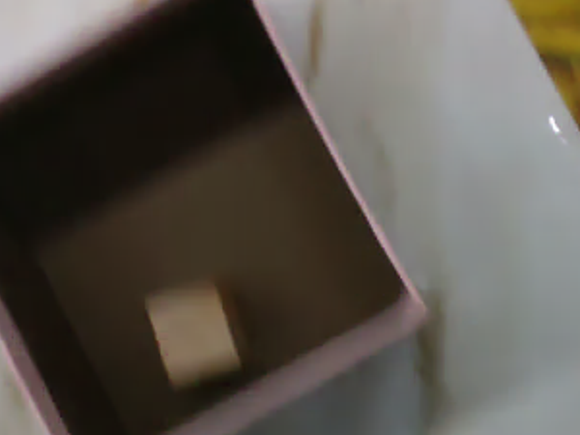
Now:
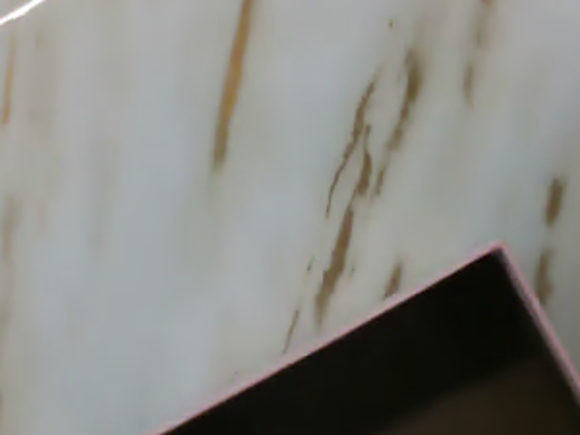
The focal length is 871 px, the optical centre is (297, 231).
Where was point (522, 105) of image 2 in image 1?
out of view
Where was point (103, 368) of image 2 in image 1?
out of view
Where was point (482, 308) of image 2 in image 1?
[261, 61]
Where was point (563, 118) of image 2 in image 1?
out of view
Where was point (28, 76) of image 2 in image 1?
out of view
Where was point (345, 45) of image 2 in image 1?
out of view
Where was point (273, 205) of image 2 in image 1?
out of view
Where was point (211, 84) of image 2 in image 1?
out of view
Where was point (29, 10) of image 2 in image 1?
out of view
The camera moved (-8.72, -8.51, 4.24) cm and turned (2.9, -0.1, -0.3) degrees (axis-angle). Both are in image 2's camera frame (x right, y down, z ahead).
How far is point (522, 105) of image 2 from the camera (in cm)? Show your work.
In image 1: out of view, so can't triangulate
Estimated depth ≈ 35.0 cm
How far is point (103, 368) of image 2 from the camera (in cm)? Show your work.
In image 1: out of view, so can't triangulate
Estimated depth ≈ 35.9 cm
